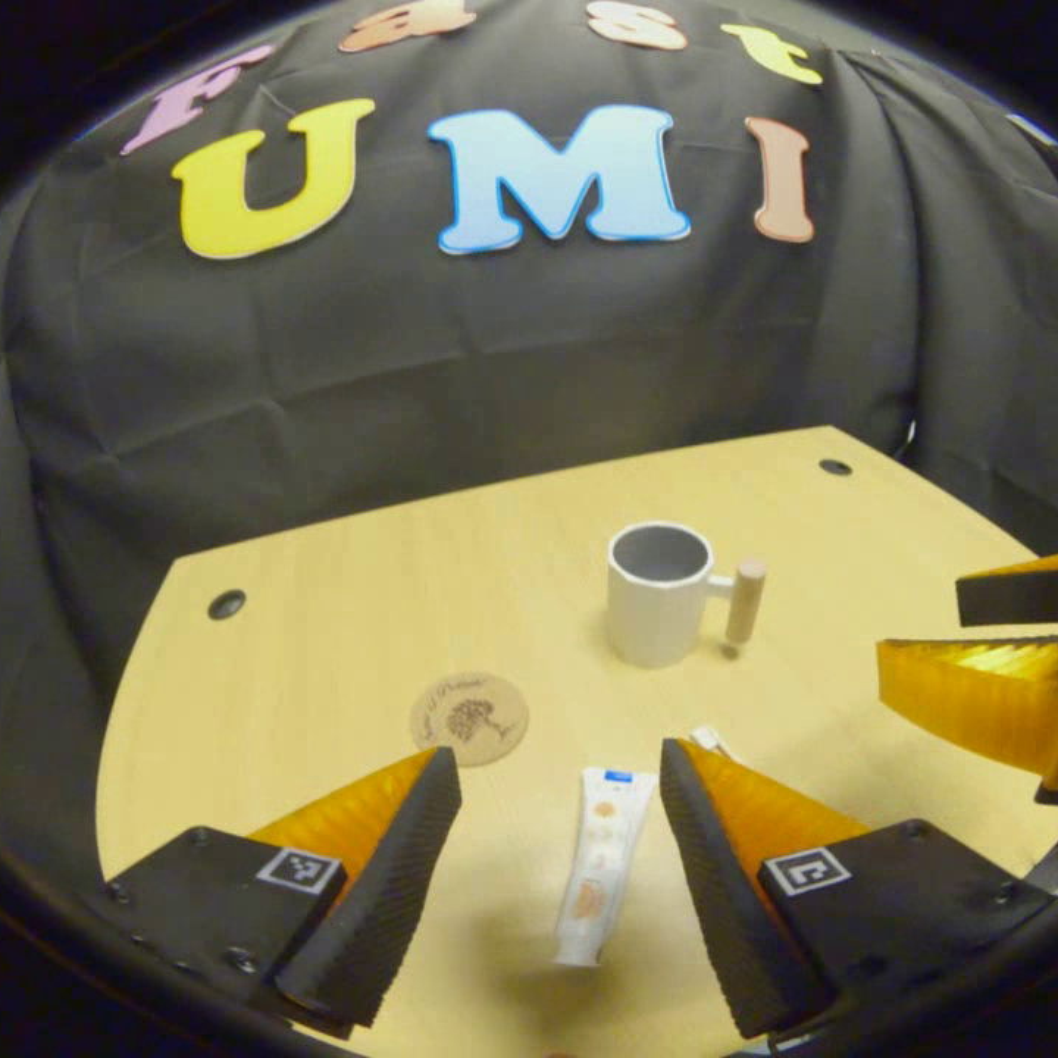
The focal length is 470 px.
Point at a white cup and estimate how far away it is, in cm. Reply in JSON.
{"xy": [660, 585], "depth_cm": 30.7}
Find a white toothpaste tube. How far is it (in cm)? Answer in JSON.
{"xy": [614, 805], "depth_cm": 24.9}
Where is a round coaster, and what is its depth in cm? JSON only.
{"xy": [470, 710], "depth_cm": 31.8}
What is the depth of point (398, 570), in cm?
48.5
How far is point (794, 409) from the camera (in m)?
0.862
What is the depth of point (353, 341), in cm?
61.8
